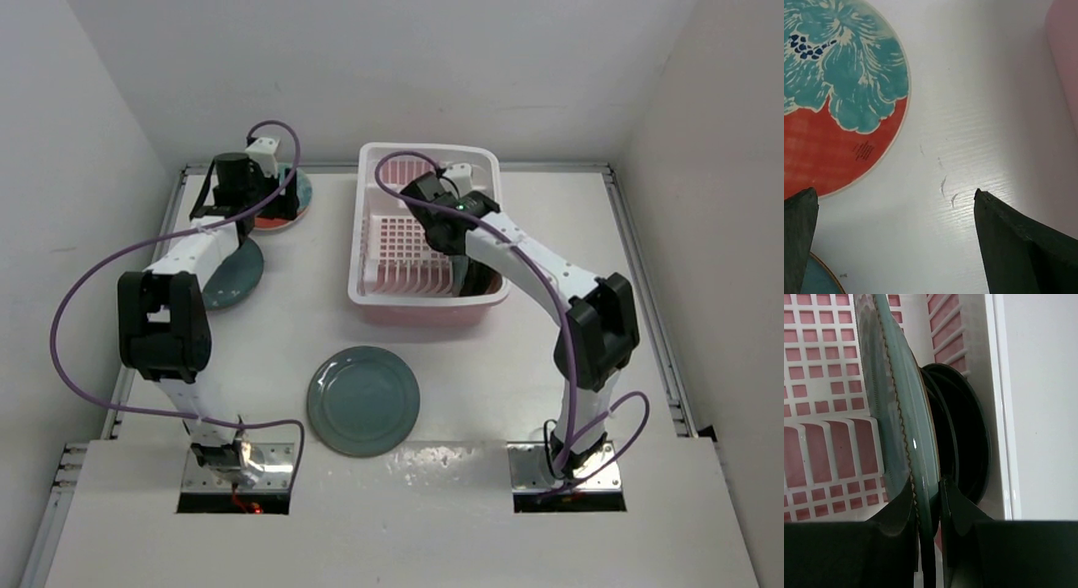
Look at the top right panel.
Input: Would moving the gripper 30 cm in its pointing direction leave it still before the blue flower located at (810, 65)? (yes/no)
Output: no
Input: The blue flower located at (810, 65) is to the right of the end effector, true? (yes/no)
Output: no
